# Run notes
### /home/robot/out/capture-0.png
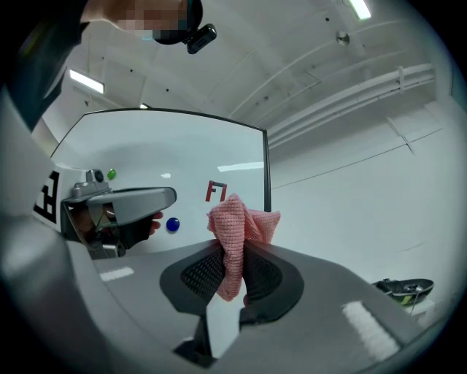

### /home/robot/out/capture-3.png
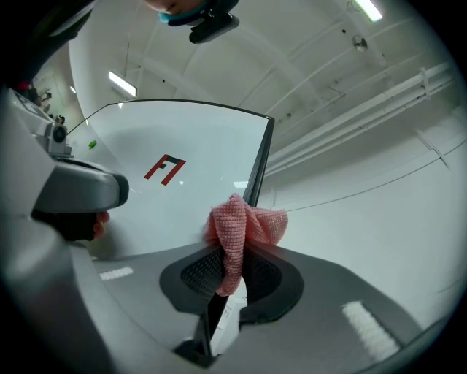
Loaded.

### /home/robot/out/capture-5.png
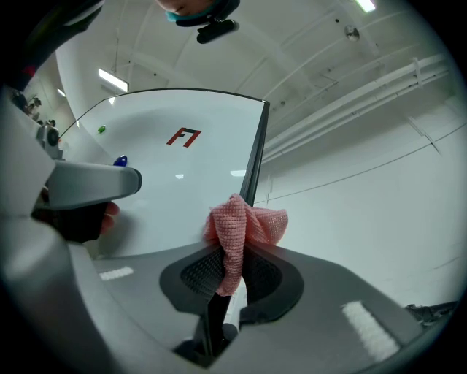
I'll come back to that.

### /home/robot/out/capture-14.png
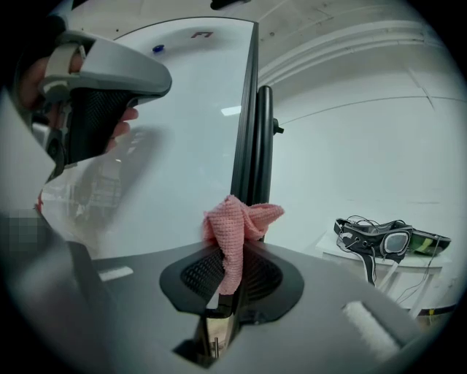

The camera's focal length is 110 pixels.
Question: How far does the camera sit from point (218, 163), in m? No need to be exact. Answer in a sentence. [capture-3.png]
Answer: Its depth is about 0.2 m.

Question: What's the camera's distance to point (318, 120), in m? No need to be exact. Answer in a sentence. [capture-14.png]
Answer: Its depth is about 1.1 m.

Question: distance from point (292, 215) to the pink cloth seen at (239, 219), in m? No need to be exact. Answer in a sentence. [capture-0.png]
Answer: That's roughly 1.5 m.

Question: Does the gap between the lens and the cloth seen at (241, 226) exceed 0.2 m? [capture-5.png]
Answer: No.

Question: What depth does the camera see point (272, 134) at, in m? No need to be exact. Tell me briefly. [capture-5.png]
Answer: Roughly 2.1 m from the viewpoint.

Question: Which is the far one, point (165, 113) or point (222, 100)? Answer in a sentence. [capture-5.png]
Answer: That would be point (222, 100).

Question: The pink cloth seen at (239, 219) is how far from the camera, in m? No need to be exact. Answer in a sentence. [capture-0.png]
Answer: The depth is 0.1 m.

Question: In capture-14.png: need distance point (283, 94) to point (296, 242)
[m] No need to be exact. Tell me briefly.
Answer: roughly 2.3 m

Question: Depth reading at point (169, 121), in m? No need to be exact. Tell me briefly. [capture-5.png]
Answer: About 0.2 m from the camera.

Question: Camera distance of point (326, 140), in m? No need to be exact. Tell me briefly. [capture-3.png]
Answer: Maybe 1.1 m.

